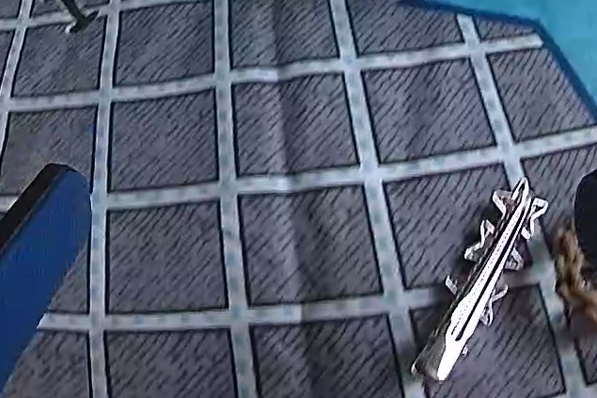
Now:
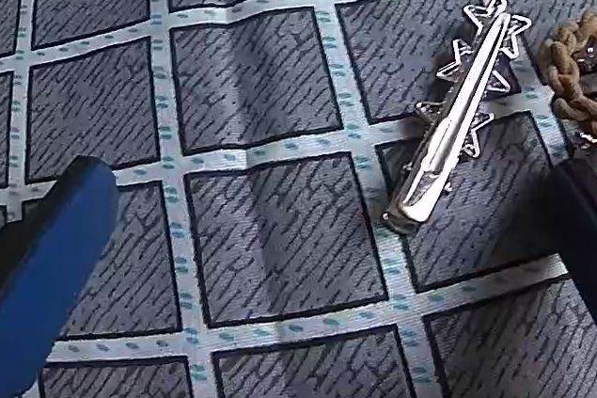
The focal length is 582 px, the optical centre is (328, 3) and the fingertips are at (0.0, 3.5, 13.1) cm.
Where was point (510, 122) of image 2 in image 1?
[520, 292]
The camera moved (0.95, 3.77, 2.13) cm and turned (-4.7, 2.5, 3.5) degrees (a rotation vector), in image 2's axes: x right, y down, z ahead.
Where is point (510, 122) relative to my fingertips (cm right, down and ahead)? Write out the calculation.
Match in image 1: (520, 292)
Lens distortion: too large to triangulate
Depth by eye: about 12.8 cm
Right of the camera: about 4.2 cm
Down from the camera: about 2.8 cm
Offset = (right, down, depth) - fingertips = (4.2, 2.8, 12.8) - (0.0, 3.5, 13.1) = (4.2, -0.7, -0.3) cm
Is that point where the fingertips would close? maybe
